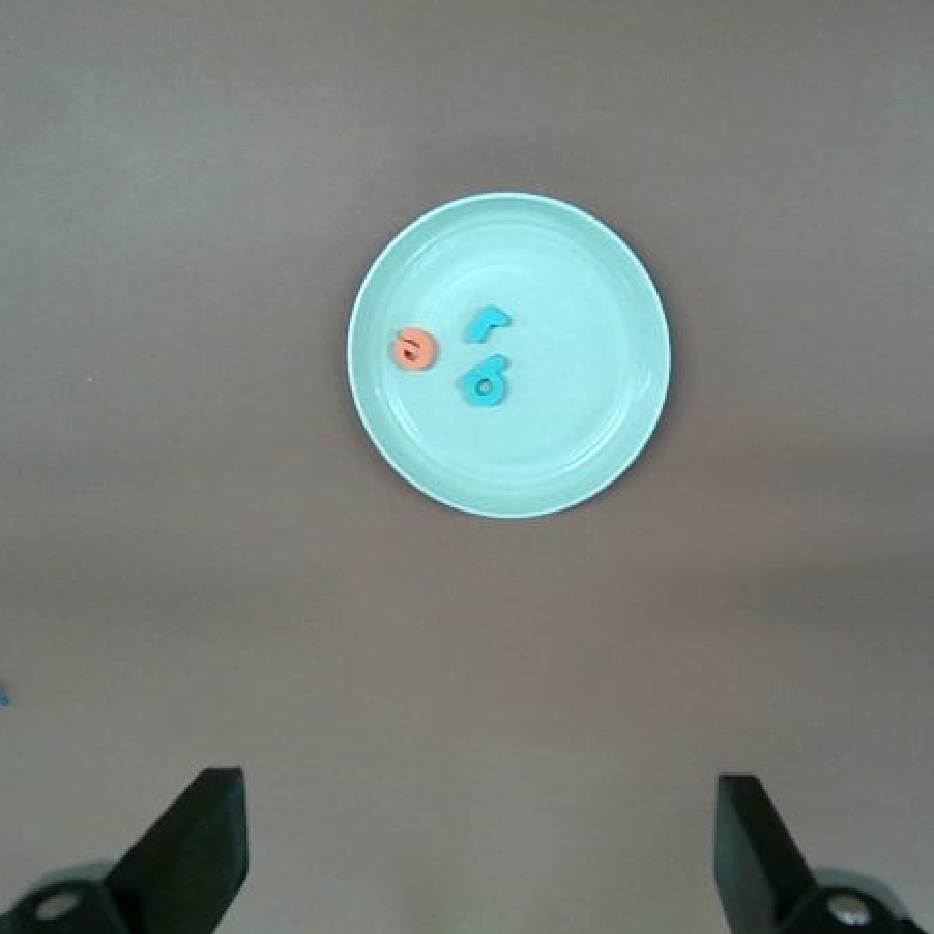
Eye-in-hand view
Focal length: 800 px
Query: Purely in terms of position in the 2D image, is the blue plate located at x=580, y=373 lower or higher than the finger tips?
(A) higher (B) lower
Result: (A)
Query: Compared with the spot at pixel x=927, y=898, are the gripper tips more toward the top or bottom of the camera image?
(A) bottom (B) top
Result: (B)
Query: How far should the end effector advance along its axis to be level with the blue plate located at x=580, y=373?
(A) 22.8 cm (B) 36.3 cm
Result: (B)
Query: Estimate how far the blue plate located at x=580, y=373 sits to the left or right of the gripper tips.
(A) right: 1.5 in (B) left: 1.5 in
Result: (A)
